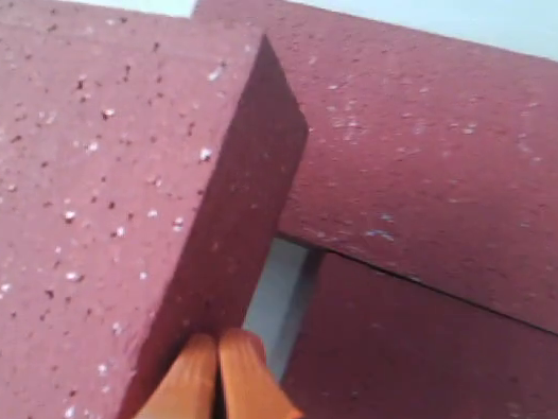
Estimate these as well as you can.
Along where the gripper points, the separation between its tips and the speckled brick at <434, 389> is 0.090 meters.
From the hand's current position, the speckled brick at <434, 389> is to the right.
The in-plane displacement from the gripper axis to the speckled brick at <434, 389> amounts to 0.094 meters right and 0.074 meters down.
